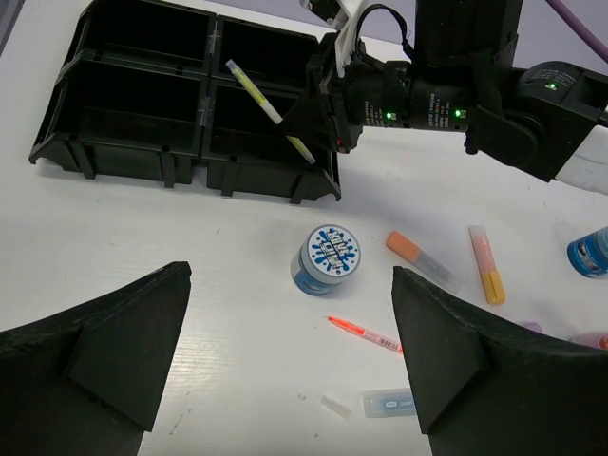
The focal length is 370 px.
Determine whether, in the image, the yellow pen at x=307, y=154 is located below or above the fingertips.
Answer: above
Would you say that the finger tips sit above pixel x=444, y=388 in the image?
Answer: yes
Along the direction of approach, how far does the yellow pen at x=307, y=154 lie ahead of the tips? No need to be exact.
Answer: 28 cm
